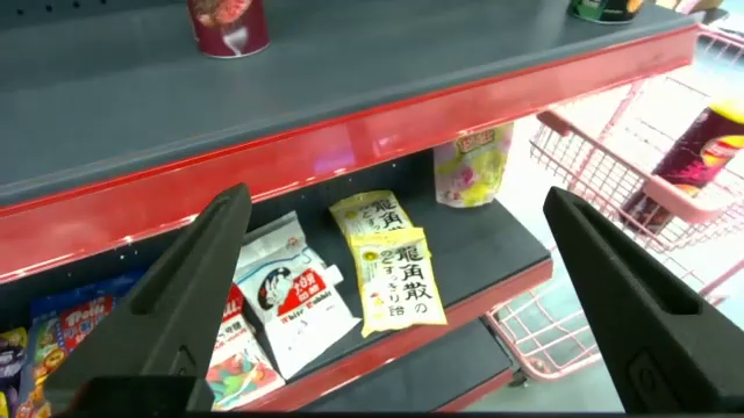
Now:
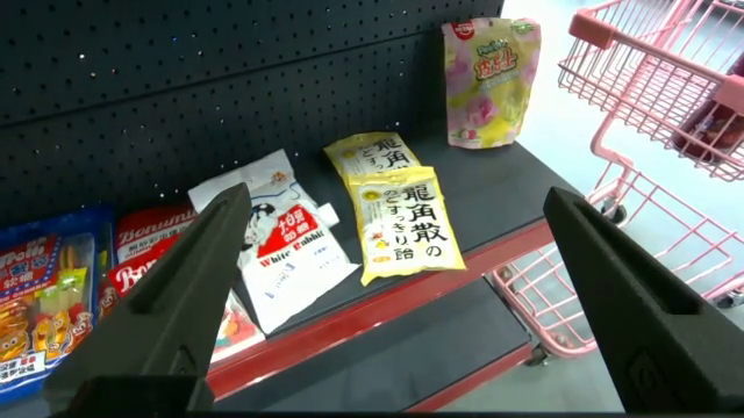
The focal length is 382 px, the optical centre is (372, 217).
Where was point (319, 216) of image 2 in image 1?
[326, 277]
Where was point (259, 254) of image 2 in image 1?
[279, 313]
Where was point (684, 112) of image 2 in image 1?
[623, 196]
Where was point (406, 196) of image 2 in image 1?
[399, 257]
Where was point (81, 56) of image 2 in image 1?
hidden
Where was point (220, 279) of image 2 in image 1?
on the gripper
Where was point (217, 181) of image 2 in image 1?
[243, 249]
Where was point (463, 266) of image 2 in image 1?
[444, 321]
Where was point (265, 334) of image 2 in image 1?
[285, 380]
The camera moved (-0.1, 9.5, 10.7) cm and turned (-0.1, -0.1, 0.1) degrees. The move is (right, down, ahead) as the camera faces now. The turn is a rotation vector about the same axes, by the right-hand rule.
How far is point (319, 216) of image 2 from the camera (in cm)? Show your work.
Same point in image 1: (326, 277)
Lens distortion: small
Corrected for the turn = (326, 277) rotated by (0.1, 0.1, -0.1) degrees = (327, 276)
Parallax in y = 276 - 216 = 60 px
Pixels from centre = 276 - 217 = 59 px
Depth = (focal length * move down - pixels from centre * move ahead) / parallax = (382 * 9.5 - 59 * 10.7) / 60 = (3629 - 631.3) / 60 = 2997.7 / 60 = 50.0 cm
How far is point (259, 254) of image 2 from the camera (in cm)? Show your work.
Same point in image 1: (279, 313)
Lens distortion: small
Corrected for the turn = (279, 313) rotated by (0.1, 0.1, -0.1) degrees = (280, 312)
Parallax in y = 312 - 254 = 58 px
Pixels from centre = 312 - 217 = 95 px
Depth = (focal length * move down - pixels from centre * move ahead) / parallax = (382 * 9.5 - 95 * 10.7) / 58 = (3629 - 1016.5) / 58 = 2612.5 / 58 = 45.0 cm
